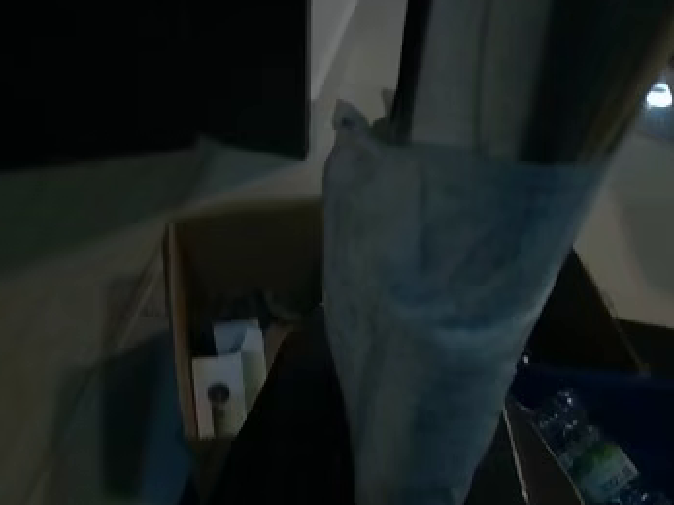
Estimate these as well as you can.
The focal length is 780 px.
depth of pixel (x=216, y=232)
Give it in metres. 0.795 metres.
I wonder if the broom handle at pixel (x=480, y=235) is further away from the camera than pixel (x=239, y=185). No
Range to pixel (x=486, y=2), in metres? 0.049 metres or so.
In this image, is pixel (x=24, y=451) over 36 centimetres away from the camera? Yes
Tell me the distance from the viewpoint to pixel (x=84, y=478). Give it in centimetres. 76.5 centimetres from the camera.
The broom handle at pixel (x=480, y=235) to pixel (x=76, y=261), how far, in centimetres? About 92.1 centimetres apart.
